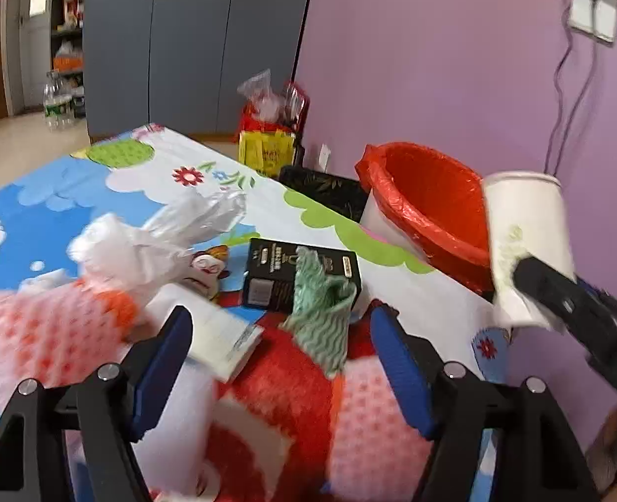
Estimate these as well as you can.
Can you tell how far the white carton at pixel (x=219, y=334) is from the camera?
About 7.0 in.
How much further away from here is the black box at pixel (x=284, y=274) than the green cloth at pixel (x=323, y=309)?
It's 1.2 in deeper.
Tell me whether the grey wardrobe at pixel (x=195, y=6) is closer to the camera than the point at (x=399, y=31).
Nope
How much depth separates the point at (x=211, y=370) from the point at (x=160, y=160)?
About 7.1 in further away.
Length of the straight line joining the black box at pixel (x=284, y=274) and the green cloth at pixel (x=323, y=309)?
It's about 1.7 in.
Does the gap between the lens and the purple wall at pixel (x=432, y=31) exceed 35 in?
Nope
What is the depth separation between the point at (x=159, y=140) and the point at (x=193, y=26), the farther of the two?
By about 30.5 in.
